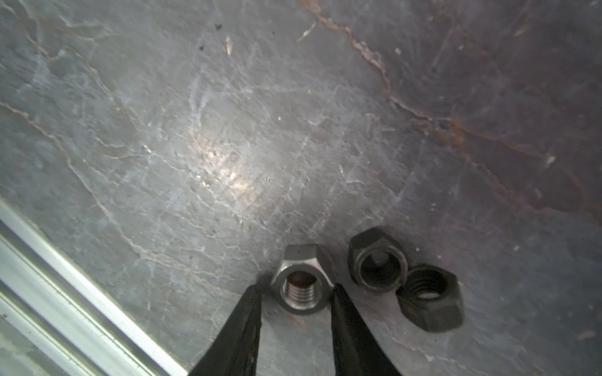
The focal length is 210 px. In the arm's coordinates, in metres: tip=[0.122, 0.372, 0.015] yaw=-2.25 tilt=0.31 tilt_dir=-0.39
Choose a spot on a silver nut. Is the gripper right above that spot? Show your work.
Silver nut: at (293, 257)
Where the gripper would land: (293, 300)
Offset right in the image ~ 0.001 m
Offset up in the image ~ 0.021 m
Image right, in the arm's axes = (cos(yaw), sin(yaw)) = (cos(-2.25), sin(-2.25)) = (-0.628, -0.778)
Image up, in the arm's axes = (-sin(yaw), cos(yaw)) = (0.778, -0.628)
Move = offset right * image right + offset up * image up = 0.001 * (-0.628, -0.778) + 0.021 * (0.778, -0.628) = (0.016, -0.014) m
New position = tip + move = (0.122, 0.372) + (0.016, -0.014) = (0.138, 0.358) m
Distance to move = sqrt(0.016**2 + (-0.014)**2) = 0.021 m
Lined up (within 0.02 m)? 0.021 >= 0.02, so no
